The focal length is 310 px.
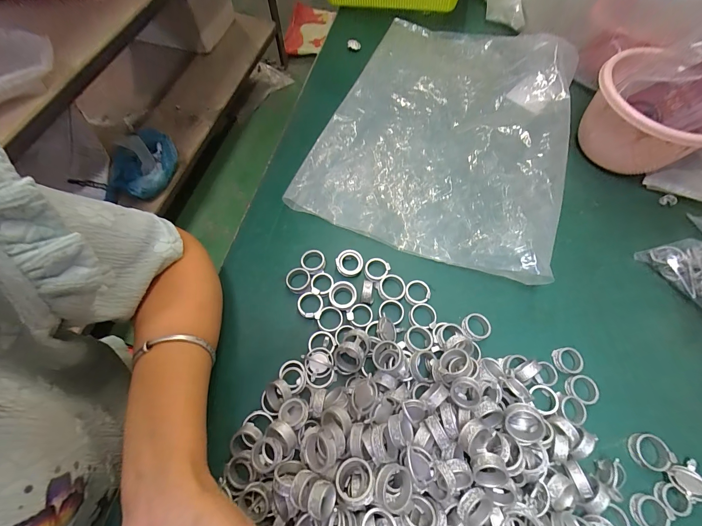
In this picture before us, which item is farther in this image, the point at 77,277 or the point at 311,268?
the point at 311,268

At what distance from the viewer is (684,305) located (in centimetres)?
33.6

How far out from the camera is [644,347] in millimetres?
312

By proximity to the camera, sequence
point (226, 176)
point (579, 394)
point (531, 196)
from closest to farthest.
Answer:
point (579, 394)
point (531, 196)
point (226, 176)

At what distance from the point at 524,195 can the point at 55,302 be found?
407 millimetres

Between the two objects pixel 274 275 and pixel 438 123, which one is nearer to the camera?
pixel 274 275

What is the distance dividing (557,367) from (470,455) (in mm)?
136

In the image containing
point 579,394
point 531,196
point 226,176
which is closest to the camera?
point 579,394

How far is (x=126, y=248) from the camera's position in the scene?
9.47 inches

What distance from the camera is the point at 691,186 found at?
0.375 m

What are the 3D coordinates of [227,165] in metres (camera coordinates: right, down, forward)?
(-0.541, -0.425, 1.340)

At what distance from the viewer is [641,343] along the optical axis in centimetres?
31.4

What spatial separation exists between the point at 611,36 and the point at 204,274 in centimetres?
56.5

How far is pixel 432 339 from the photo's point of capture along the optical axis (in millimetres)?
293

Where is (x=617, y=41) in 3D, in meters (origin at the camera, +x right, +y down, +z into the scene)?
(0.341, -0.283, 0.396)

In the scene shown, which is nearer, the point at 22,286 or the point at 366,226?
the point at 22,286

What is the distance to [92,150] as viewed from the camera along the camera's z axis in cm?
104.7

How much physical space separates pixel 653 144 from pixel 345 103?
35.0 cm

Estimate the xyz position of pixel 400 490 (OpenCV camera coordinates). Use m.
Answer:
(0.035, 0.162, 0.218)

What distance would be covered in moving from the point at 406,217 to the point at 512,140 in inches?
6.45

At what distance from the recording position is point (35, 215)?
0.166 meters

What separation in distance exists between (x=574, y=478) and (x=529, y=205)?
0.245m

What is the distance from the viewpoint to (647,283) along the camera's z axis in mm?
346
